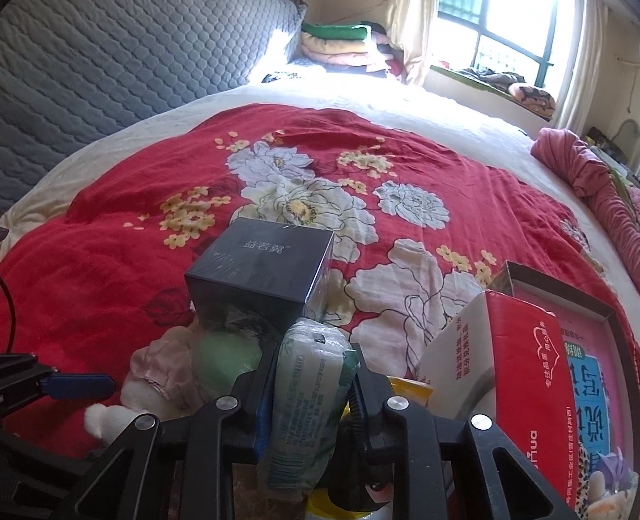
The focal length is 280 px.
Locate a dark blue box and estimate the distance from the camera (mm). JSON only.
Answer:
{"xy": [263, 268], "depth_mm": 153}

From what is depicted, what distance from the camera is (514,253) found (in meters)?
0.299

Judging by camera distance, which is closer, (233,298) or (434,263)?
(233,298)

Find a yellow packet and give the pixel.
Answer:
[352,518]

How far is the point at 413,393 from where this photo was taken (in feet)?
0.423

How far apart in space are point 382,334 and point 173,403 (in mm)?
149

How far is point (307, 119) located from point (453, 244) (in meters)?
0.396

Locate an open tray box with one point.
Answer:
(590,349)

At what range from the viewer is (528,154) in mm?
818

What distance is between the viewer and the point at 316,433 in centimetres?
8.7

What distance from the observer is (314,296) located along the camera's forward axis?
15.4 cm

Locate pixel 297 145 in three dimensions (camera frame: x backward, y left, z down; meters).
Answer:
(-0.455, 0.039, -0.202)

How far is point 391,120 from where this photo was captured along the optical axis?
669 millimetres

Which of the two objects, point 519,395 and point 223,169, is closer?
point 519,395

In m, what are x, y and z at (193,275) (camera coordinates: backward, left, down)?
(-0.146, 0.072, 0.008)

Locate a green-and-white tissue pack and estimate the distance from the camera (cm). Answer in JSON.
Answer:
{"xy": [307, 398], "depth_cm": 8.6}

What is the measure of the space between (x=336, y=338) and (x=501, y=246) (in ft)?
1.025

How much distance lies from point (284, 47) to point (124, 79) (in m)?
1.049

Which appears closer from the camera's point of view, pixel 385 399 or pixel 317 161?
pixel 385 399

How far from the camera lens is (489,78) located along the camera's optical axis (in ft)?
6.767

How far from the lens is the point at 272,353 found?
10.2 centimetres
